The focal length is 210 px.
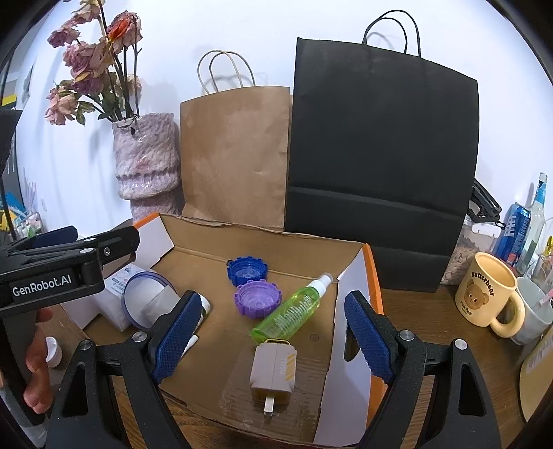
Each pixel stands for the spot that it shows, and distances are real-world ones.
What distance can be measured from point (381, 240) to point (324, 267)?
8.3 cm

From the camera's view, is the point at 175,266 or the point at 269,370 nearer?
the point at 269,370

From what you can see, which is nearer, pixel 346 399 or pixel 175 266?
pixel 346 399

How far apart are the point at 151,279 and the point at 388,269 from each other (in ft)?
0.988

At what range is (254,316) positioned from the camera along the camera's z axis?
217mm

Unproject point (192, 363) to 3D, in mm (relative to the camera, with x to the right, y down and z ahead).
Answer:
(-78, 125, 167)

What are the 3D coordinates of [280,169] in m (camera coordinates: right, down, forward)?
(0.010, -0.093, 0.291)

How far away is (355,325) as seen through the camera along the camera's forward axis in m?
0.094

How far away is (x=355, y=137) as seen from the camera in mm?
210

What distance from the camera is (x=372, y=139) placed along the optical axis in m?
0.205

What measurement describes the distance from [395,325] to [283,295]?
14.8 cm

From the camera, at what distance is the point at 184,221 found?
31.1 centimetres

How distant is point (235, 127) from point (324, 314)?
0.282 meters

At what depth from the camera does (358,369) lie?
0.124 meters

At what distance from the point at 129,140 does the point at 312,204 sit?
0.305 metres

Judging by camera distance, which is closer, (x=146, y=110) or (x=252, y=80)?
(x=252, y=80)

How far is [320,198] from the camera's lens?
0.249 meters

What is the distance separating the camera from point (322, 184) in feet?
0.793

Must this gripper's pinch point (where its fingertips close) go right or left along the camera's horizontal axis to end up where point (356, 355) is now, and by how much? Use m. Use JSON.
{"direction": "right", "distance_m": 0.064}

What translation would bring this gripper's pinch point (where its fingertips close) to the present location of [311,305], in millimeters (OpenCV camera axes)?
(41, 40, 90)

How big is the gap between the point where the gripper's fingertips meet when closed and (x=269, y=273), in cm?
17.1

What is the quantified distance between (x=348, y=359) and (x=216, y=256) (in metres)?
0.244

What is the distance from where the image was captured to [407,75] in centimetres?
15.7

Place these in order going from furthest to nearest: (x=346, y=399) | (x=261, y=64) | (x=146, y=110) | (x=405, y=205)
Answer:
(x=146, y=110), (x=261, y=64), (x=405, y=205), (x=346, y=399)

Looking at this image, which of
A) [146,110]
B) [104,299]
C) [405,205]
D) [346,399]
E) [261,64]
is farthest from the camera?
[146,110]

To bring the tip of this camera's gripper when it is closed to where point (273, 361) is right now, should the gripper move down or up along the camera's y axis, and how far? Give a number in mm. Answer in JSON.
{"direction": "down", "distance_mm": 60}

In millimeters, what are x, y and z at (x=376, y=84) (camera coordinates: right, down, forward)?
(117, -172, 176)
